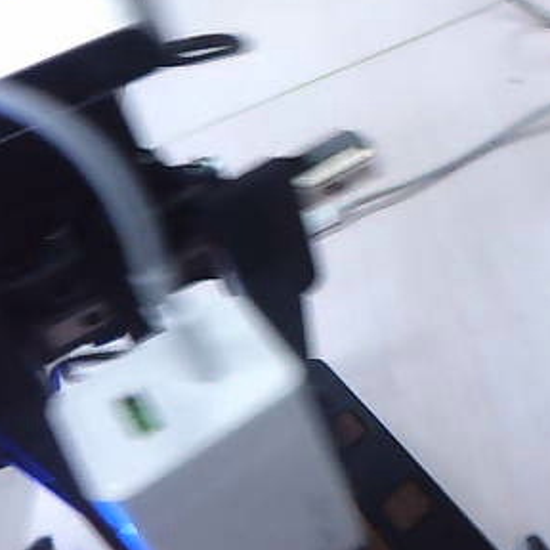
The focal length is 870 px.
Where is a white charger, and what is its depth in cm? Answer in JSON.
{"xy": [197, 432], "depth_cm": 16.7}
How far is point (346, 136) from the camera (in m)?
0.281
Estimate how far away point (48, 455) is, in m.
0.216
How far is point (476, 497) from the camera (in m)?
0.331
